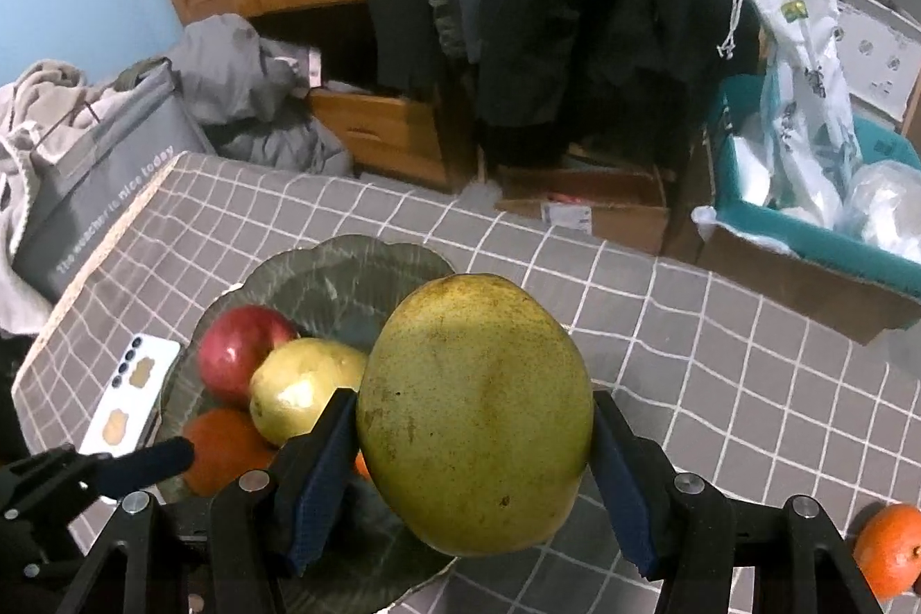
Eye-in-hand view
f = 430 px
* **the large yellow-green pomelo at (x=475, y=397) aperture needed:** 0.06 metres
